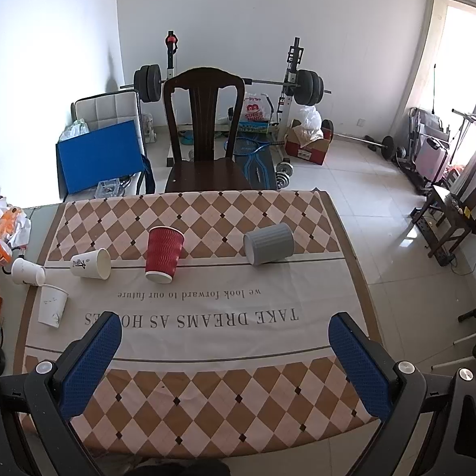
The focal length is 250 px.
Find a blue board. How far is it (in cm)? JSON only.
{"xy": [106, 153], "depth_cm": 112.6}
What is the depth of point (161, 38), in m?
1.58
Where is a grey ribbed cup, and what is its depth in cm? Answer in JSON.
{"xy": [268, 244], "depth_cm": 55.1}
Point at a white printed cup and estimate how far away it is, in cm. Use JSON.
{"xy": [53, 300], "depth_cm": 45.2}
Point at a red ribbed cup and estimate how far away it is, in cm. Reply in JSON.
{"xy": [165, 240], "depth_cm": 54.1}
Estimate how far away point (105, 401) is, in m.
0.39
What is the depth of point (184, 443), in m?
0.35
